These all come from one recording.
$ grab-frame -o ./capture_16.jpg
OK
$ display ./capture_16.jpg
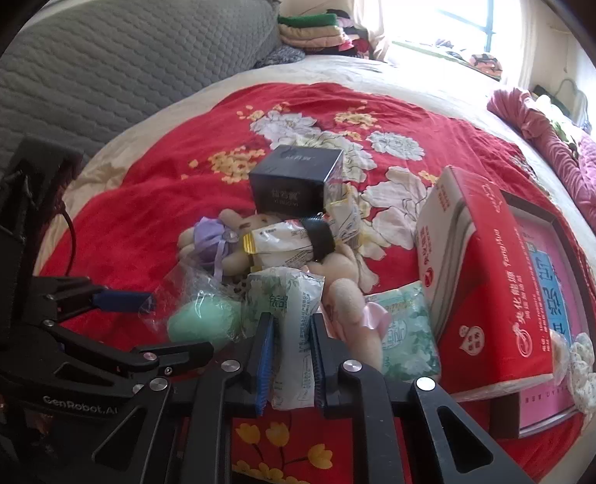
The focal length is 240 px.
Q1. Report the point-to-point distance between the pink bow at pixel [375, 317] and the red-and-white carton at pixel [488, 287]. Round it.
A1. Approx. 0.07 meters.

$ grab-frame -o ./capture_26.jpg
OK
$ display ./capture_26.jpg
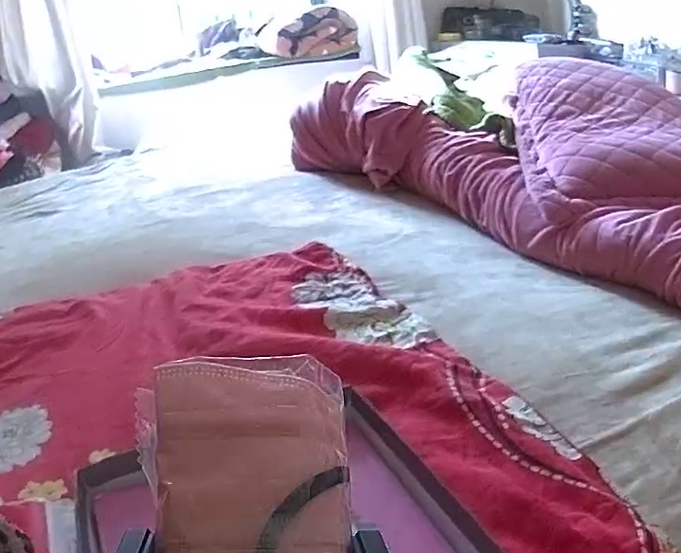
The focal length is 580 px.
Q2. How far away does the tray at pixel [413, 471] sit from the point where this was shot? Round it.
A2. Approx. 0.38 meters.

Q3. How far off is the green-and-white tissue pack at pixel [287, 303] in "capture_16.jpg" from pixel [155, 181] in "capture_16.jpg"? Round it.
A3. Approx. 0.31 meters.

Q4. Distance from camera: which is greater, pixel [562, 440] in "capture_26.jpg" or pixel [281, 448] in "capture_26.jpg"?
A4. Pixel [562, 440] in "capture_26.jpg".

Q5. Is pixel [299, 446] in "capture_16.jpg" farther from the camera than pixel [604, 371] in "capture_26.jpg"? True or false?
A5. False.

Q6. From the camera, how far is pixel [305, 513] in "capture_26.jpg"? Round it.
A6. Approx. 0.10 meters.

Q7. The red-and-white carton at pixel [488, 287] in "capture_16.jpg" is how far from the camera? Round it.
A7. Approx. 0.10 meters.

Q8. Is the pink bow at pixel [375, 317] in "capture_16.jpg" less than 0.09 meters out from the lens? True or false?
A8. False.

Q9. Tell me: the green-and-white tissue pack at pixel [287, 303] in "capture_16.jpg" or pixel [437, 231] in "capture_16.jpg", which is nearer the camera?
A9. The green-and-white tissue pack at pixel [287, 303] in "capture_16.jpg".

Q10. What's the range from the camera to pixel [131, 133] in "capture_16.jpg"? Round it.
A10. Approx. 0.48 meters.

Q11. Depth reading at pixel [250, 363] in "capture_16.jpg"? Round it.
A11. Approx. 0.08 meters.

